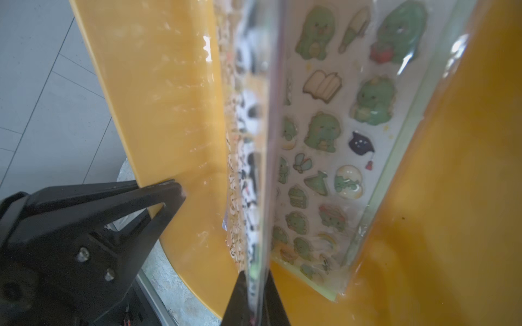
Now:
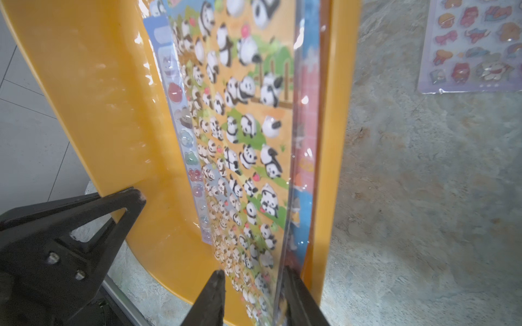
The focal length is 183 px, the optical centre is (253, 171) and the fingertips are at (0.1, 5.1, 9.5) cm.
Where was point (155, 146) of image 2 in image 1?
[201, 135]
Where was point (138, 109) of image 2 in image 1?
[189, 88]
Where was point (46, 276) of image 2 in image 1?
[74, 276]
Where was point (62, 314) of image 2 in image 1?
[87, 317]
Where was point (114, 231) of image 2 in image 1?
[148, 227]
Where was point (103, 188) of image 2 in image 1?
[142, 178]
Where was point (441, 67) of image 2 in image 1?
out of view
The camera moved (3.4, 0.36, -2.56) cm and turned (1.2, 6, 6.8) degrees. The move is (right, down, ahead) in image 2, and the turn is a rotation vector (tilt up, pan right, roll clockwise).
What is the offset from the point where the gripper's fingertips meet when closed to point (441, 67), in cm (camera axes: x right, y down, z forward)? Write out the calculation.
Match in image 1: out of view, so can't triangulate
Depth: about 17.8 cm
Right of the camera: about 18.2 cm
Down from the camera: about -9.4 cm
From the fingertips = (right, down, depth) - fingertips = (18.2, -9.4, 17.8) - (0.1, 5.1, 9.5) = (18.1, -14.5, 8.3) cm
Between the fingers? no
